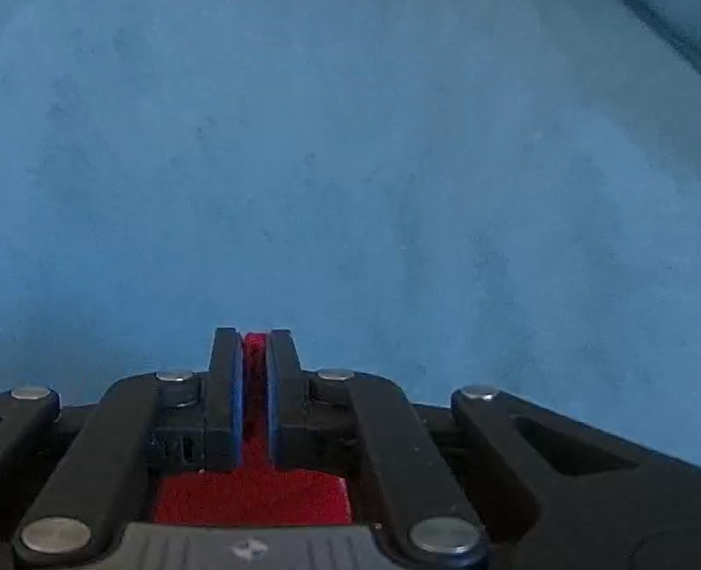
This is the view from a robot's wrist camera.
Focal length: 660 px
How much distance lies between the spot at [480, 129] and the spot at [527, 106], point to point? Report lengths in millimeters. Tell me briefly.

~36 millimetres

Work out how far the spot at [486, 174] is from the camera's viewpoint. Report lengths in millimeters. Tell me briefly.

Its depth is about 314 millimetres.

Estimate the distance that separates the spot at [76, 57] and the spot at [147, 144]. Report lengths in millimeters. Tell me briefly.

They're about 145 millimetres apart.

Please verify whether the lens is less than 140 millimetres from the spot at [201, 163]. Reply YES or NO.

NO

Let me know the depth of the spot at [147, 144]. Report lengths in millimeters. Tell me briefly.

Looks like 345 millimetres.

